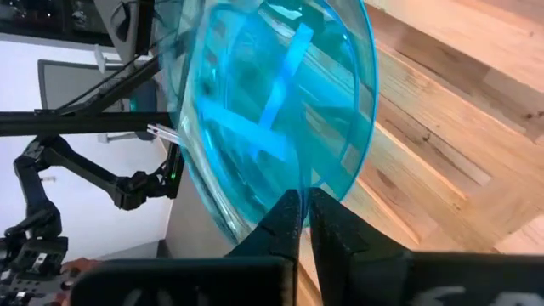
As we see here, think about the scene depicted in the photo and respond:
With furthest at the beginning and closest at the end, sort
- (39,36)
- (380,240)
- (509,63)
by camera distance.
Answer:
(39,36) → (509,63) → (380,240)

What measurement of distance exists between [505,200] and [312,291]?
119mm

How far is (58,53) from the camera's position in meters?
2.90

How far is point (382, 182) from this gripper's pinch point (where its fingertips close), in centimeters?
4.2

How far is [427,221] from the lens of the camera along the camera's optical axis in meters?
0.11

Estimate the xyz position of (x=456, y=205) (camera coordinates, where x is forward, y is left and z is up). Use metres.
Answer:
(0.103, -0.068, -0.019)

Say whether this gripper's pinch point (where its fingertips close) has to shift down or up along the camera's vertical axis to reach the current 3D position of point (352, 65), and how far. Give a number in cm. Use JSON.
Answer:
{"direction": "up", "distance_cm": 6.0}

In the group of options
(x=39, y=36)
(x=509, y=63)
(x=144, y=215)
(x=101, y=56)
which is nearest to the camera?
(x=509, y=63)

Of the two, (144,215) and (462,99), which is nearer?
(462,99)

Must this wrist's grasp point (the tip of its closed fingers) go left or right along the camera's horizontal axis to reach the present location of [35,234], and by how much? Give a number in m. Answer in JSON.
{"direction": "left", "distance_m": 0.514}

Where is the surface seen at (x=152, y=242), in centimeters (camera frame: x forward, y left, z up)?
(403.1, 182.2, -129.6)

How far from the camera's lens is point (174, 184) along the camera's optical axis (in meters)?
0.84

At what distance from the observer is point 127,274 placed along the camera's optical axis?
35 mm

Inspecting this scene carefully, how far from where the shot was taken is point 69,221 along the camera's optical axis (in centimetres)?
300.4

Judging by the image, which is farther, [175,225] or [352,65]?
[175,225]

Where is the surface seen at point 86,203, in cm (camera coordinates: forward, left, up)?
(302.3, 210.6, -54.3)

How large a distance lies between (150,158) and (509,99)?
3279 millimetres

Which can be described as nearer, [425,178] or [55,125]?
[425,178]

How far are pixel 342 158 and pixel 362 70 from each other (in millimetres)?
42

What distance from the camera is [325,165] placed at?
13.8 centimetres

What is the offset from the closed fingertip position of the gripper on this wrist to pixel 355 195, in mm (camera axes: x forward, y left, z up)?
(28, -29, -2)

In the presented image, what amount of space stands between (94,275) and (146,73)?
1.994ft

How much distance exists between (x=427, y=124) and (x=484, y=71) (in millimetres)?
181

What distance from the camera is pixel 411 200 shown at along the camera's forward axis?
116mm

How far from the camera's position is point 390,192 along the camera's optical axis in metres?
0.12

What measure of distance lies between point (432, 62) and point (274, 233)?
0.884ft

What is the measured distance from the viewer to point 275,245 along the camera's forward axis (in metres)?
0.06
